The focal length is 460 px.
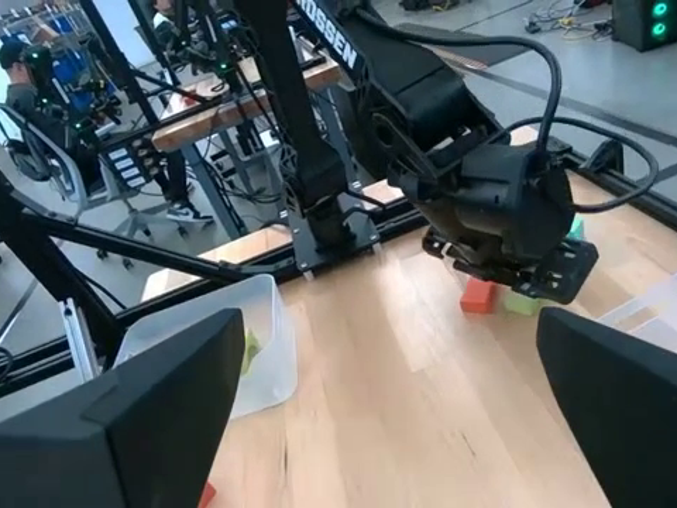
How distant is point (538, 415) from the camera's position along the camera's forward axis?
1.249 feet

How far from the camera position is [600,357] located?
81 millimetres

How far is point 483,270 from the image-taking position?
44.1 cm

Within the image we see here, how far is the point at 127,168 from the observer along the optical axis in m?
1.887

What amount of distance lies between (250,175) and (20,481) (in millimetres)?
2974

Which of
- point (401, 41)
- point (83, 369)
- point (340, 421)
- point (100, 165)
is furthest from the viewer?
point (100, 165)

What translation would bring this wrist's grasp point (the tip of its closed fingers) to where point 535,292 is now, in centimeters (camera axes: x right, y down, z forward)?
(15.7, 1.6, 27.8)

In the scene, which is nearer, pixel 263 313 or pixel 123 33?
pixel 263 313

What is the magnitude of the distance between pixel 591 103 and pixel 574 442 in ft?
9.187

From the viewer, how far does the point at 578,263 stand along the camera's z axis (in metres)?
0.364

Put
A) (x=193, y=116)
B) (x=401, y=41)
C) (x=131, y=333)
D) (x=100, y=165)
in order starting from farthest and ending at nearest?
(x=100, y=165) → (x=193, y=116) → (x=131, y=333) → (x=401, y=41)

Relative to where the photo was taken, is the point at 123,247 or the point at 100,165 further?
the point at 100,165

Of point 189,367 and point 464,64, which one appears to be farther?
point 464,64

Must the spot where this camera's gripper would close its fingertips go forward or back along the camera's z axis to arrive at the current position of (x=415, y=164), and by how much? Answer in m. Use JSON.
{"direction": "forward", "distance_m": 0.246}

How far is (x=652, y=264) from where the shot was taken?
1.530ft

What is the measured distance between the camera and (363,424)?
435 mm

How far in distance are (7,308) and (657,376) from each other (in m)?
3.546

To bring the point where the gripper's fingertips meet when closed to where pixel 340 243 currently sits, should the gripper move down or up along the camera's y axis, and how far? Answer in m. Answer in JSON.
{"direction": "up", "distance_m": 0.033}

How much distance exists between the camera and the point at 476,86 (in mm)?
3396

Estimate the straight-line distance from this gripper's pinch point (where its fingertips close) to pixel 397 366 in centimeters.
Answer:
38.5

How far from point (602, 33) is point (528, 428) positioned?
4079 mm

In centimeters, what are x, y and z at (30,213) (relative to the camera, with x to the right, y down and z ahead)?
(-37.9, -5.0, 56.1)

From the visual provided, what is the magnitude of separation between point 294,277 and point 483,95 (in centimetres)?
304.3

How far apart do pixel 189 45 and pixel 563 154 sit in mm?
1760

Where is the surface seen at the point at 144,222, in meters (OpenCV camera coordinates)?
(-1.239, -0.204, 2.911)

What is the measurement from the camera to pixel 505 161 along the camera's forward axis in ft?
1.021

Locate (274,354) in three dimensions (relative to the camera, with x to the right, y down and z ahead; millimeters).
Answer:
(-65, 103, 465)
